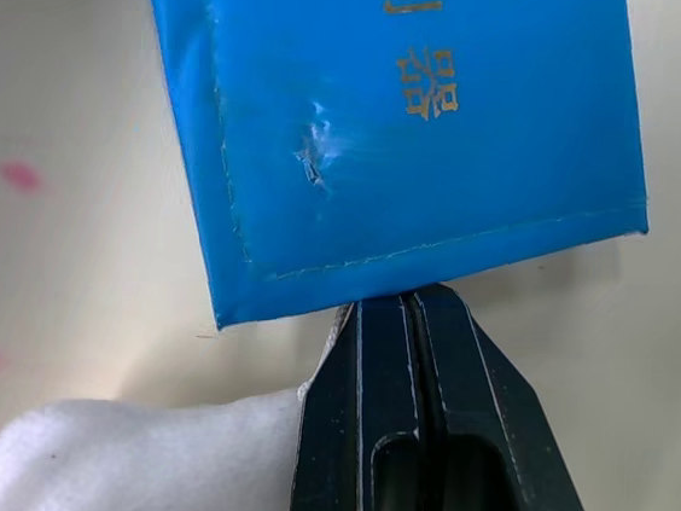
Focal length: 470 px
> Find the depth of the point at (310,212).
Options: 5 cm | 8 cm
8 cm
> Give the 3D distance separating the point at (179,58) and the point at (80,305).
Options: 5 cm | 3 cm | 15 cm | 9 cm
5 cm
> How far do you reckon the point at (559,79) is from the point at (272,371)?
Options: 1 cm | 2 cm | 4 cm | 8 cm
8 cm
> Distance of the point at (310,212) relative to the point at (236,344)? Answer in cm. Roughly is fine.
3 cm
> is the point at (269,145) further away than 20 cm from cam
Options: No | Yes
No
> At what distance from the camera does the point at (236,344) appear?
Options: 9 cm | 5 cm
9 cm
